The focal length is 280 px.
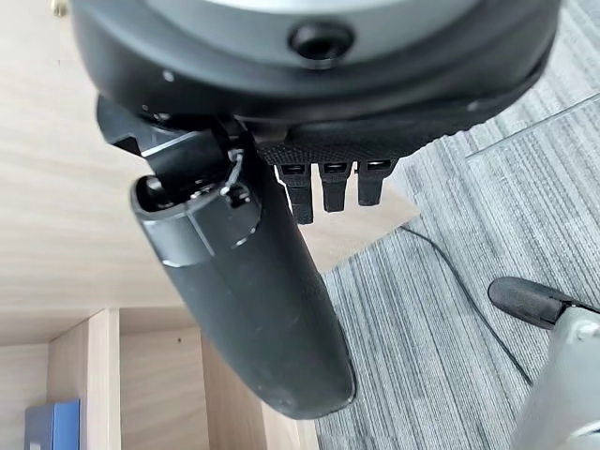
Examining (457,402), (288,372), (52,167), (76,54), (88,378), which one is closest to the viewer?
(288,372)

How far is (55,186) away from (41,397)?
2.051 feet

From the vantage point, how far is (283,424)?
63.9cm

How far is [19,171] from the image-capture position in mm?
191

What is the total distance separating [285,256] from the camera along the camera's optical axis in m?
0.07

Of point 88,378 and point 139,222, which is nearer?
point 139,222

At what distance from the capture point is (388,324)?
63.9cm

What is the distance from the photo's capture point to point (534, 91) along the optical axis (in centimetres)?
54.0

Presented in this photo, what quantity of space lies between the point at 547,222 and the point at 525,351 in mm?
230

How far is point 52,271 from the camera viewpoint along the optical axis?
305mm

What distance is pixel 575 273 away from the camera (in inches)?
18.75

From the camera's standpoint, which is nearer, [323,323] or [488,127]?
[323,323]

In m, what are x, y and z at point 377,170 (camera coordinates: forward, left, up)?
(0.110, -0.030, 0.024)

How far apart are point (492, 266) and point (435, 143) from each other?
0.29 metres

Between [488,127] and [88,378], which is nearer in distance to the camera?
[88,378]

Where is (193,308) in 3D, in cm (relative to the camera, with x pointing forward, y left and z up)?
(7.0, 2.6, -1.8)

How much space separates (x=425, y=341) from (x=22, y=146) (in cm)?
66.0

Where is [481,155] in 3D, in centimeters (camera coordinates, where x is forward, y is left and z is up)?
(58.3, -37.2, 16.0)

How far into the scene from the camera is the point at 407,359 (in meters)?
0.60

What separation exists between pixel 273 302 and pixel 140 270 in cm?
35.4

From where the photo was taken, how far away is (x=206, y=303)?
67 millimetres

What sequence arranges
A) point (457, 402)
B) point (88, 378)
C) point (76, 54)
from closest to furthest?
point (76, 54)
point (88, 378)
point (457, 402)

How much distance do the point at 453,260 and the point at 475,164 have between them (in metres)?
0.20
